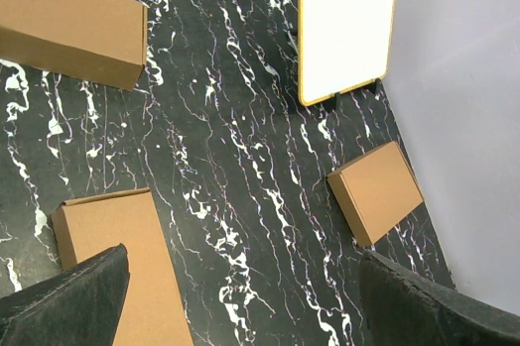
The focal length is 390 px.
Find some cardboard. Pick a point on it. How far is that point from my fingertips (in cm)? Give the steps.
Where the fingertips would meet: at (241, 257), depth ≈ 14.9 cm
Cardboard: at (375, 187), depth ≈ 68.4 cm
Ahead = object depth - fingertip depth = 68.4 - 14.9 = 53.5 cm
Right of the fingertips ≈ 23.0 cm
Down from the fingertips ≈ -5.4 cm
Total distance = √(ahead² + right² + down²) = √(53.5² + 23.0² + (-5.4)²) = 58.5 cm
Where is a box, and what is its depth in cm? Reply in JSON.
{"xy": [40, 17], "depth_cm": 40.4}
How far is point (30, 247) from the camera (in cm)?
39.1
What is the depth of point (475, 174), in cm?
78.2
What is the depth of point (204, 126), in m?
0.551
